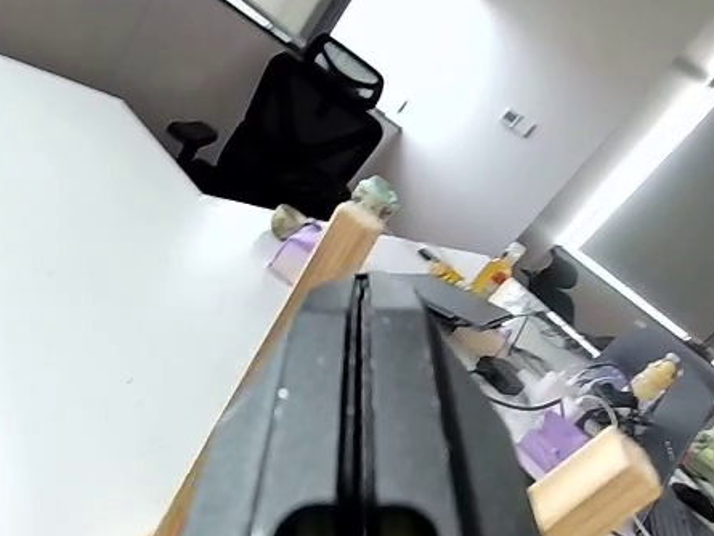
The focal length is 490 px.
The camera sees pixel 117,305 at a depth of 0.454 meters.
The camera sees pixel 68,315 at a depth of 0.408 meters.
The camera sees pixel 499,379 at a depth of 0.875 meters.
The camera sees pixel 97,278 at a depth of 0.468 meters.
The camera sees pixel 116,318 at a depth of 0.439 meters.
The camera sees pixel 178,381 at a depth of 0.425 meters.
